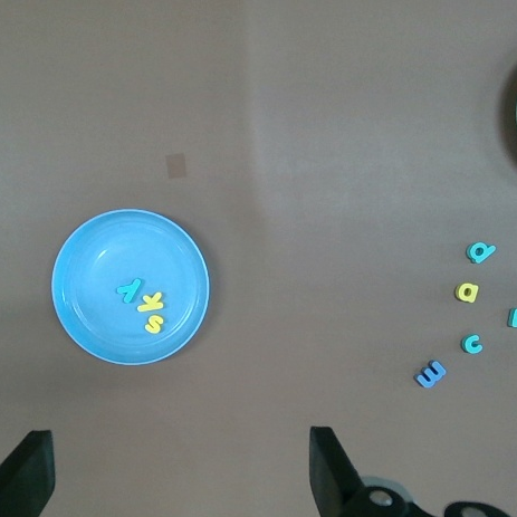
What lateral offset separates the blue plate at pixel [126, 256] from the gripper's fingertips in centimeters? Answer: left: 9.9
What's the depth to the blue plate at pixel [126, 256] in centimeters? Digits only. Answer: 55.8
Teleop check: in the wrist view, should I jog up or down to line up with the blue plate at pixel [126, 256], and how far in centimeters? Answer: up: 4.9
